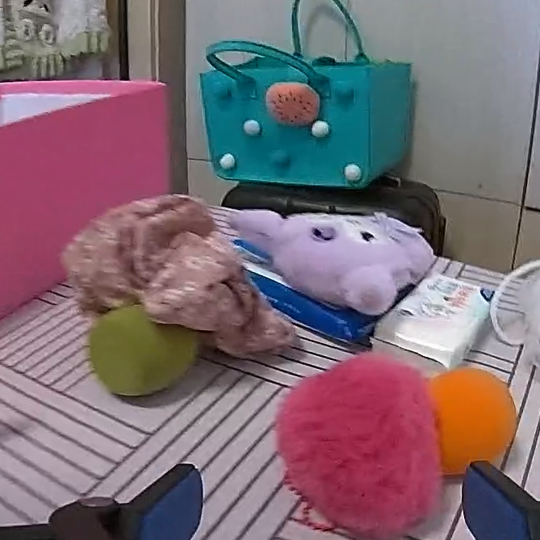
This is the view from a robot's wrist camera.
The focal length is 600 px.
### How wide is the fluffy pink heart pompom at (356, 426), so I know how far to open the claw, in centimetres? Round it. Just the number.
5

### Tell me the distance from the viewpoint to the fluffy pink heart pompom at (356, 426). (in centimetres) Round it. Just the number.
19

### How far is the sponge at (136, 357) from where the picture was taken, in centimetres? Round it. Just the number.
25

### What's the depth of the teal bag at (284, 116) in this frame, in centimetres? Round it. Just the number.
89

